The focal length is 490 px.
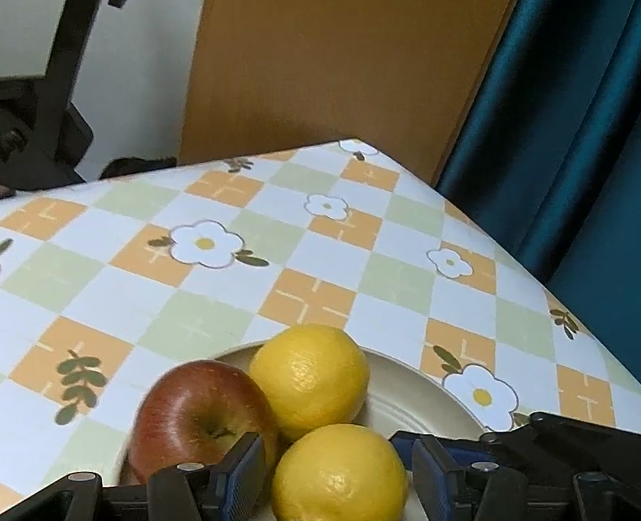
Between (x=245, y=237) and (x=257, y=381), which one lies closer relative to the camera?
(x=257, y=381)

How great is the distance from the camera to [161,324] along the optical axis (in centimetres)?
29.1

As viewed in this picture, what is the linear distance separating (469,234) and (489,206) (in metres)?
0.182

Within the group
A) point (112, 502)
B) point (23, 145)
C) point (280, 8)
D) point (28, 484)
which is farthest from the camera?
point (23, 145)

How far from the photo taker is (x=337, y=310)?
338 millimetres

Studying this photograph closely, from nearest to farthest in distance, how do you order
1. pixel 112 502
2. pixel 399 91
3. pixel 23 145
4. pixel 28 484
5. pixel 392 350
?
pixel 112 502 < pixel 28 484 < pixel 392 350 < pixel 399 91 < pixel 23 145

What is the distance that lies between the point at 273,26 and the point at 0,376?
0.417 metres

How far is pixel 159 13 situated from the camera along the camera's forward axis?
0.979 meters

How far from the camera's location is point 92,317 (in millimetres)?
281

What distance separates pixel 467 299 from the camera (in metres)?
0.385

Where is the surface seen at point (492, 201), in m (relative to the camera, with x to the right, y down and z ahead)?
(0.223, -0.082, 0.622)

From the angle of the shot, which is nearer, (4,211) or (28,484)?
(28,484)

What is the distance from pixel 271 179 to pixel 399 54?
0.206 m

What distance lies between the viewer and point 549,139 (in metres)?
0.534

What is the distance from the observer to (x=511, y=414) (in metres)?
0.301

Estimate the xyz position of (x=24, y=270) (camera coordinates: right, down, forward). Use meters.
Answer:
(-0.201, 0.001, 0.296)

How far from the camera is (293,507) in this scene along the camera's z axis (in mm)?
174

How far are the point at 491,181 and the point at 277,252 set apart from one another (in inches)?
14.23

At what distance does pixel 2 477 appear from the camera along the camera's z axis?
188mm

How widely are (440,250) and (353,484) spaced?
0.951ft

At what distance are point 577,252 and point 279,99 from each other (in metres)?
0.361

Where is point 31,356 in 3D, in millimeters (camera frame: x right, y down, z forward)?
(-167, 50, 247)

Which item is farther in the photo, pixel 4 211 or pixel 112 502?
pixel 4 211
